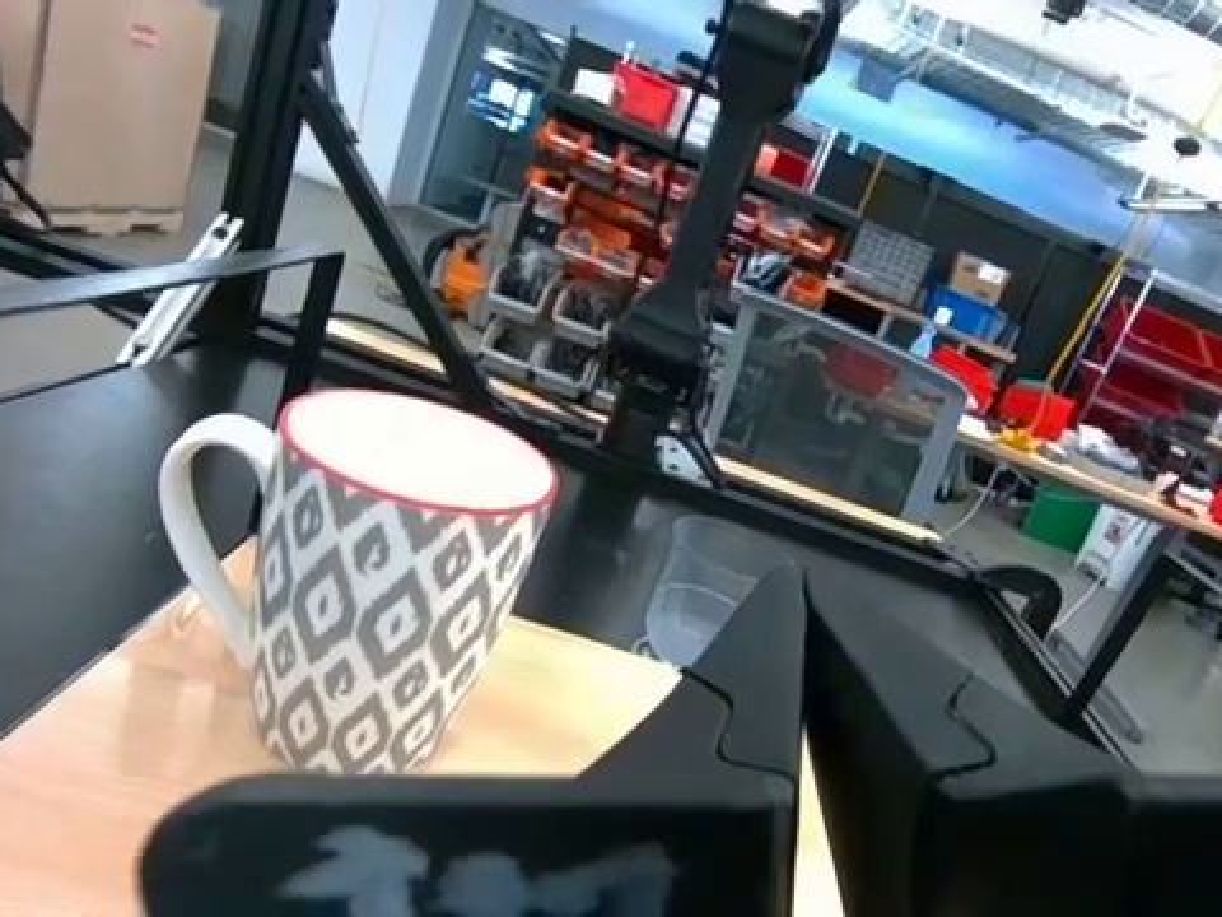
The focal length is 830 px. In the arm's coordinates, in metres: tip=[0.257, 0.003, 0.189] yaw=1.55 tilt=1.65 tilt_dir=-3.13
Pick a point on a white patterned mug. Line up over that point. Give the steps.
White patterned mug: pixel (411, 492)
Where the gripper would land: below the image
Offset right in the image ≈ -0.080 m
Offset up in the image ≈ 0.111 m
Image right, in the arm's axes = (cos(yaw), sin(yaw)) = (cos(1.55), sin(1.55)) = (0.021, 1.000)
Image up, in the arm's axes = (-sin(yaw), cos(yaw)) = (-1.000, 0.021)
Move = offset right × image right + offset up × image up = -0.080 × (0.021, 1.000) + 0.111 × (-1.000, 0.021) = (-0.113, -0.078) m
Target = tip + move = (0.257, 0.003) + (-0.113, -0.078) = (0.144, -0.075) m
Distance to move = √((-0.113)² + (-0.078)²) = 0.137 m
Already lined up (within 0.02 m)? 0.137 ≥ 0.02, so no
